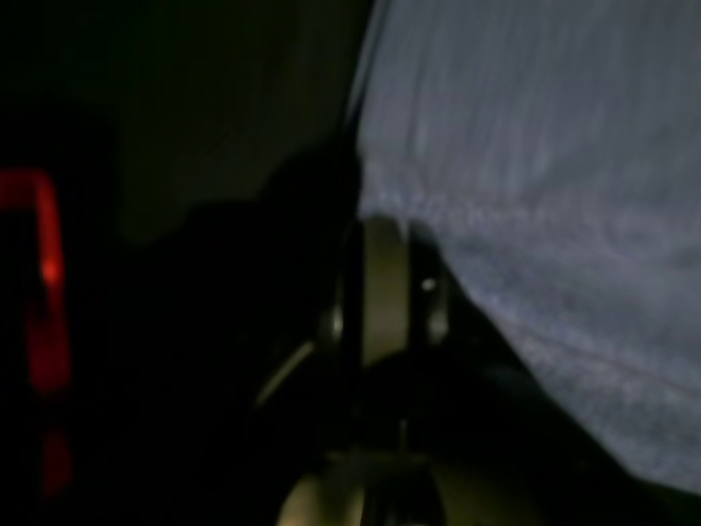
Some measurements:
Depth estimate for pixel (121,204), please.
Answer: 6.7 inches
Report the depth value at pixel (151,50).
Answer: 6.5 inches
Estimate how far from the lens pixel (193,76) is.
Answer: 6.5 inches
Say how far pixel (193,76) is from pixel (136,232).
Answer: 1.9 inches
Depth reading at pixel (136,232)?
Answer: 6.7 inches
